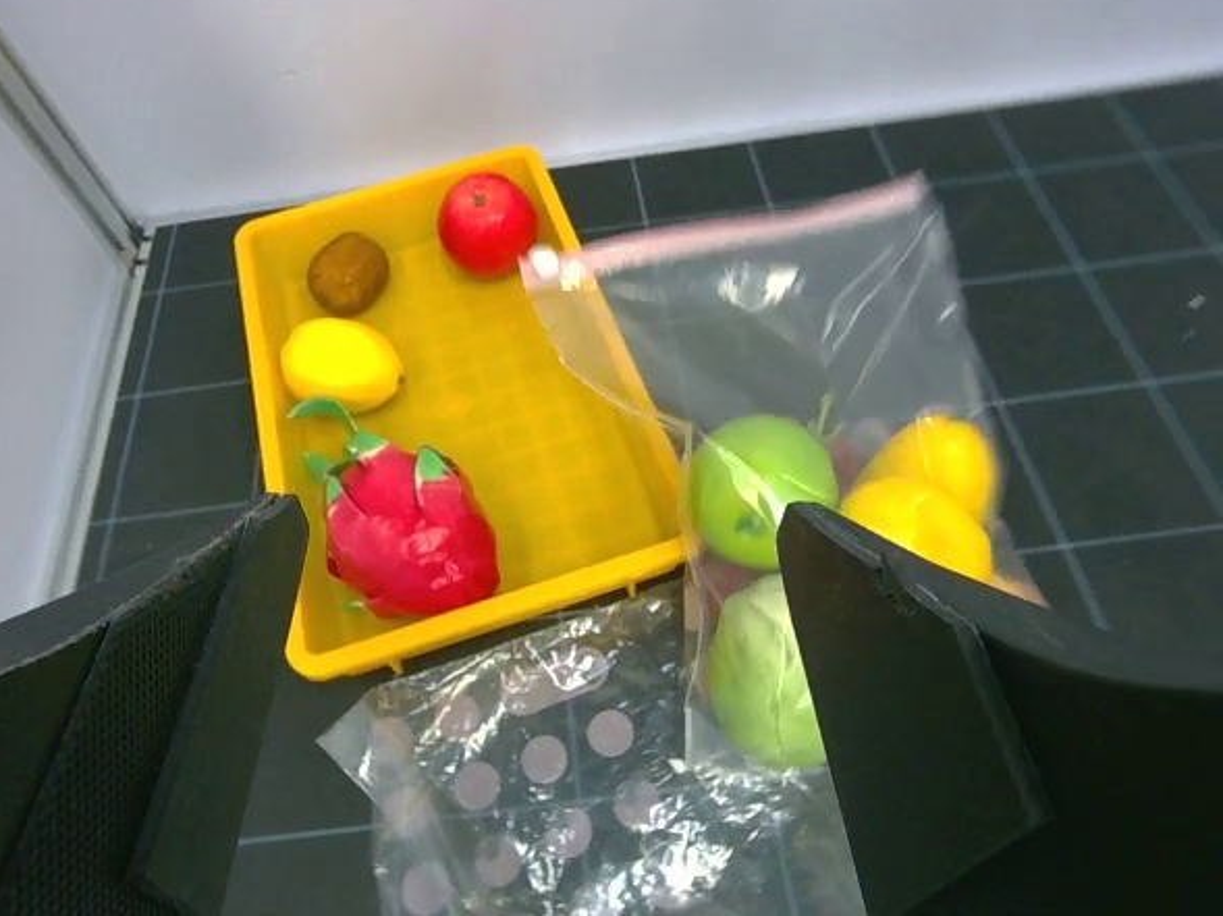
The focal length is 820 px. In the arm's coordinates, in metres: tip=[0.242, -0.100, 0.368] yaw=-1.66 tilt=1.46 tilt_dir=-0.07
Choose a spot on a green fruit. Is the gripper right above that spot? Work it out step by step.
Green fruit: at (754, 667)
Spot straight below the gripper: (624, 806)
Gap right in the image ≈ 0.067 m
Gap up in the image ≈ 0.042 m
Image right, in the arm's axes = (cos(yaw), sin(yaw)) = (cos(-1.66), sin(-1.66)) = (-0.089, -0.996)
Image up, in the arm's axes = (-sin(yaw), cos(yaw)) = (0.996, -0.089)
Move = gap right * image right + gap up * image up = 0.067 * (-0.089, -0.996) + 0.042 * (0.996, -0.089) = (0.036, -0.070) m
Target = tip + move = (0.242, -0.100) + (0.036, -0.070) = (0.278, -0.170) m
Length of the move = sqrt(0.036^2 + (-0.070)^2) = 0.079 m
Lined up (within 0.02 m)? 0.079 >= 0.02, so no
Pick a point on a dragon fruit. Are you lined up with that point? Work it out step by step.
Dragon fruit: at (414, 547)
Spot straight below the gripper: (624, 806)
Gap right in the image ≈ -0.105 m
Gap up in the image ≈ 0.121 m
Image right, in the arm's axes = (cos(yaw), sin(yaw)) = (cos(-1.66), sin(-1.66)) = (-0.089, -0.996)
Image up, in the arm's axes = (-sin(yaw), cos(yaw)) = (0.996, -0.089)
Move = gap right * image right + gap up * image up = -0.105 * (-0.089, -0.996) + 0.121 * (0.996, -0.089) = (0.130, 0.094) m
Target = tip + move = (0.242, -0.100) + (0.130, 0.094) = (0.372, -0.006) m
Length of the move = sqrt(0.130^2 + 0.094^2) = 0.160 m
Lined up (within 0.02 m)? 0.160 >= 0.02, so no
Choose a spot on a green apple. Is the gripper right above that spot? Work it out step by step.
Green apple: at (758, 464)
Spot straight below the gripper: (624, 806)
Gap right in the image ≈ 0.078 m
Gap up in the image ≈ 0.131 m
Image right, in the arm's axes = (cos(yaw), sin(yaw)) = (cos(-1.66), sin(-1.66)) = (-0.089, -0.996)
Image up, in the arm's axes = (-sin(yaw), cos(yaw)) = (0.996, -0.089)
Move = gap right * image right + gap up * image up = 0.078 * (-0.089, -0.996) + 0.131 * (0.996, -0.089) = (0.124, -0.089) m
Target = tip + move = (0.242, -0.100) + (0.124, -0.089) = (0.366, -0.189) m
Length of the move = sqrt(0.124^2 + (-0.089)^2) = 0.153 m
Lined up (within 0.02 m)? 0.153 >= 0.02, so no
